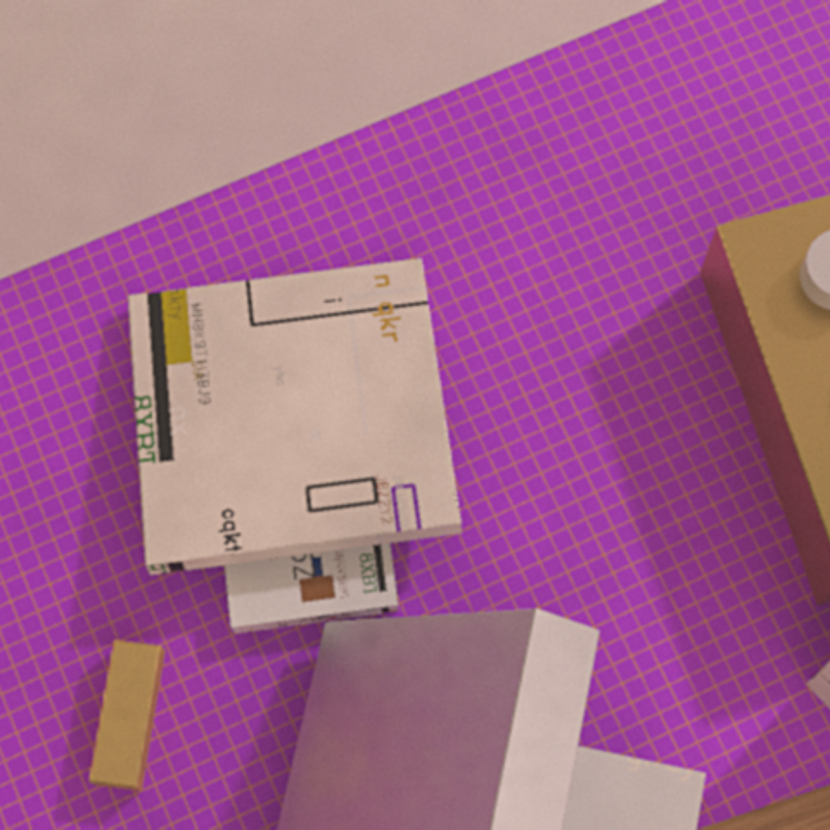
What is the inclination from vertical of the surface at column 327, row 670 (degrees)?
about 34 degrees
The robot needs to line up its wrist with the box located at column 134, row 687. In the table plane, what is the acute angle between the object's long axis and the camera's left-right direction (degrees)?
about 83 degrees
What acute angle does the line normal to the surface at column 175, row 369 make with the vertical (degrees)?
about 10 degrees
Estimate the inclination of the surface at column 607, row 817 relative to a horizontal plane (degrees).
about 0 degrees
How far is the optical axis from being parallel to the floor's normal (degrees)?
about 17 degrees
